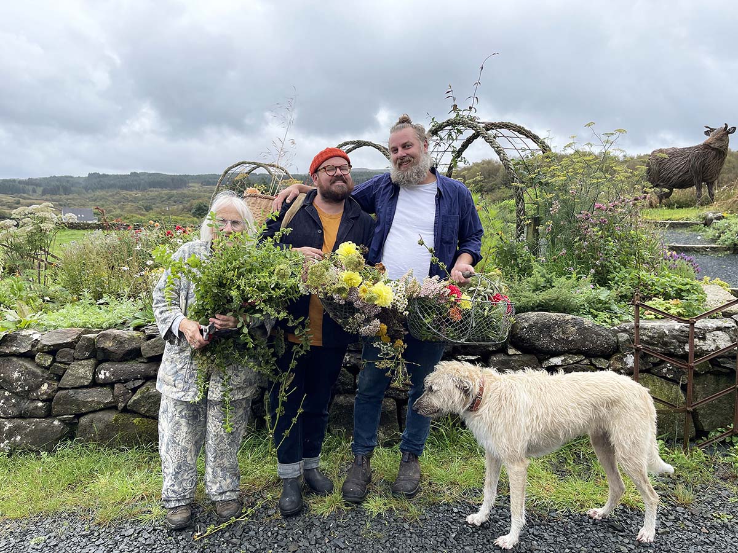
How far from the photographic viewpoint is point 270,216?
3.02 meters

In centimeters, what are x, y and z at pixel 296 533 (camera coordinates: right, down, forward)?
(-50, 179, 316)

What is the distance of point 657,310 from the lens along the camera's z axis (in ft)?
13.0

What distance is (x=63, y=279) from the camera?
632 centimetres

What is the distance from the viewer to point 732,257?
1038 centimetres

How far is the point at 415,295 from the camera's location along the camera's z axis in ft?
9.06

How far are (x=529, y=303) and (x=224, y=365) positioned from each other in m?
2.93

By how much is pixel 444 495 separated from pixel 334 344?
151 cm

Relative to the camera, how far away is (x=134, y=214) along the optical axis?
20.8m

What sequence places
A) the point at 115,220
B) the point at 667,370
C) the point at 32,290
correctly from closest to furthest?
1. the point at 667,370
2. the point at 32,290
3. the point at 115,220

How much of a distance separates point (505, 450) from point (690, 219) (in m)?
15.8

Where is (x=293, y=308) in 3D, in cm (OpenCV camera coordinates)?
(-53, 23, 319)

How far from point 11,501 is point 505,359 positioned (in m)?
4.28

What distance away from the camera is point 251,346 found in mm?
2850

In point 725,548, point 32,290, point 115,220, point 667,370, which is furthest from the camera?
point 115,220

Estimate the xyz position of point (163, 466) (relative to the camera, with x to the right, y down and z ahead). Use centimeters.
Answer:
(-144, 134, 320)

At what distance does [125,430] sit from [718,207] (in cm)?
1935

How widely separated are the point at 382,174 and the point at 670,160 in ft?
62.8

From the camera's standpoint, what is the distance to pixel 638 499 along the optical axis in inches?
136

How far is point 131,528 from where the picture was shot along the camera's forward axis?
10.8 ft

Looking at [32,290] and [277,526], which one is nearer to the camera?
[277,526]

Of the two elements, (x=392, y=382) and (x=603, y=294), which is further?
(x=603, y=294)

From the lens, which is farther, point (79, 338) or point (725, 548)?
point (79, 338)
